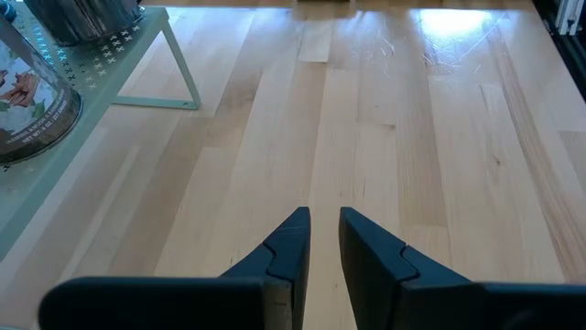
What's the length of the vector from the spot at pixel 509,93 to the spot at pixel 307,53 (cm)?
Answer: 28.5 cm.
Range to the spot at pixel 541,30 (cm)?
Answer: 45.6 cm.
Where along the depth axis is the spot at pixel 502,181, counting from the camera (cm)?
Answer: 31.7 cm.
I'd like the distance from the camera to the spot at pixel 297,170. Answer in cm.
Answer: 34.2 cm.
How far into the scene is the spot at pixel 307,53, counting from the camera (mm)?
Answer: 459 mm.
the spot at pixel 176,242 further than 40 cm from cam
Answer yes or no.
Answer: No.
